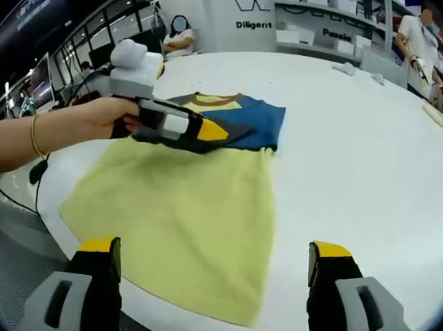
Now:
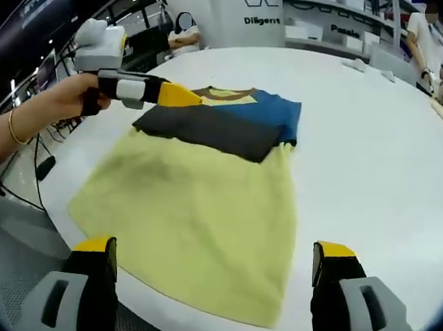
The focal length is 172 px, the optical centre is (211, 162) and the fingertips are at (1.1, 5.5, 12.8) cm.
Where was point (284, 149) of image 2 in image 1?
[264, 154]
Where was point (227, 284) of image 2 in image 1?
[207, 284]
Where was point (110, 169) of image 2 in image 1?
[100, 172]
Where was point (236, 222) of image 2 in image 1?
[216, 224]
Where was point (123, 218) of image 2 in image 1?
[111, 220]
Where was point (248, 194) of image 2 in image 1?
[227, 197]
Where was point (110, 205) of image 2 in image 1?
[99, 208]
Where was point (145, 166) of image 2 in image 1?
[132, 170]
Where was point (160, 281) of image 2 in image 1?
[147, 281]
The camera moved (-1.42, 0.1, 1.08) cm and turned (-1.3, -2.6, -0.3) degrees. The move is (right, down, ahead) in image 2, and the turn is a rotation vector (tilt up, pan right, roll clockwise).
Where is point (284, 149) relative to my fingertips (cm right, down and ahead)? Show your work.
In image 1: (264, 154)
Lens distortion: too large to triangulate
Depth ~ 23.3 cm
Right of the camera ~ 10.6 cm
Down from the camera ~ -1.9 cm
Offset = (right, down, depth) - fingertips = (10.6, -1.9, 23.3) - (1.1, 5.5, 12.8) = (9.5, -7.4, 10.5) cm
Between the fingers? no
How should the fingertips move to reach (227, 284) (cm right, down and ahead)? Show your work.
In image 1: (207, 284)
Lens distortion: too large to triangulate
Depth ~ 13.6 cm
Right of the camera ~ 1.6 cm
Down from the camera ~ 11.9 cm
Offset = (right, down, depth) - fingertips = (1.6, 11.9, 13.6) - (1.1, 5.5, 12.8) = (0.5, 6.4, 0.8) cm
Between the fingers? no
